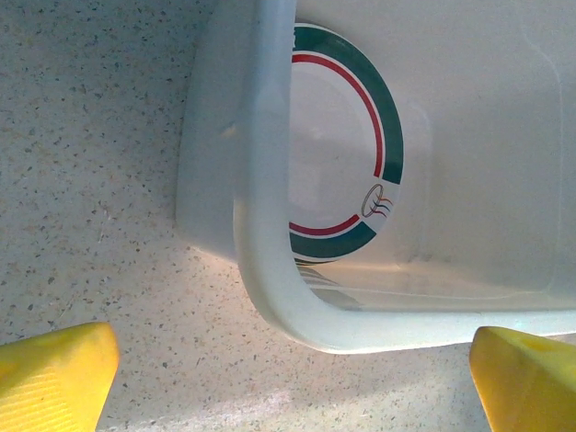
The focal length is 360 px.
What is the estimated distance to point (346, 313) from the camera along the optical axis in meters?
0.12

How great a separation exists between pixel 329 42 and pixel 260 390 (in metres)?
0.29

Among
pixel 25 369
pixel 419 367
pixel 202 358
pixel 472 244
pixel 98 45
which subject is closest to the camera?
pixel 25 369

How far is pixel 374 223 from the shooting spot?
0.990 ft

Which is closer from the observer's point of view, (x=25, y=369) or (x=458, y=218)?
(x=25, y=369)

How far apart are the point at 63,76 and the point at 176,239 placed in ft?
0.42

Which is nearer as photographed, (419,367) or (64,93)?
(64,93)

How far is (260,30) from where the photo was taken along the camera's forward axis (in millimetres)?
102

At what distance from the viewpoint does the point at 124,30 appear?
24.6 centimetres

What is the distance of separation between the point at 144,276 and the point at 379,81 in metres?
0.24

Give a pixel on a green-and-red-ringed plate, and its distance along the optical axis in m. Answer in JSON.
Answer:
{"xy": [342, 150], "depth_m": 0.301}

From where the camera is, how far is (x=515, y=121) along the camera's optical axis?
334mm

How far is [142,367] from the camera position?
24.9 centimetres

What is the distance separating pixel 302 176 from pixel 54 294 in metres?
0.19

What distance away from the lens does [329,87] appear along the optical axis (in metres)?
0.29

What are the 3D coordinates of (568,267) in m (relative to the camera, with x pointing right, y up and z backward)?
(0.231, -0.043, -0.293)

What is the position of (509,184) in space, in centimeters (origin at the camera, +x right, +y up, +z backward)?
(21.0, 3.0, -33.7)

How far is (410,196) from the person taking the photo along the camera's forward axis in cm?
39.7
